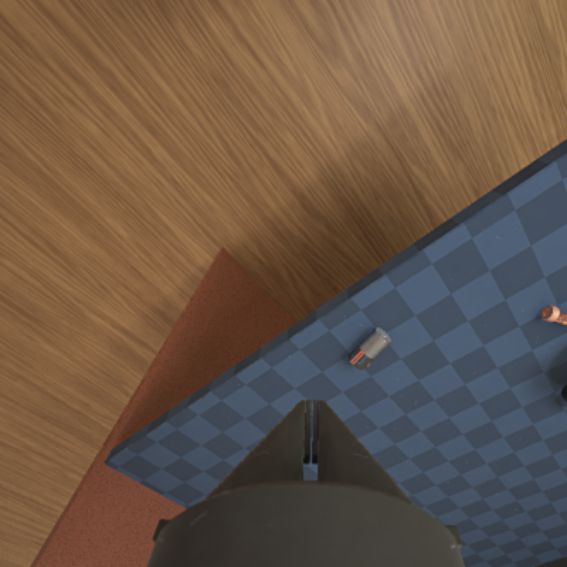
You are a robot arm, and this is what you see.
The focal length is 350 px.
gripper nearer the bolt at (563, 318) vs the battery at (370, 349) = battery
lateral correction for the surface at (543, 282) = right
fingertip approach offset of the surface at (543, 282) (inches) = 9.8
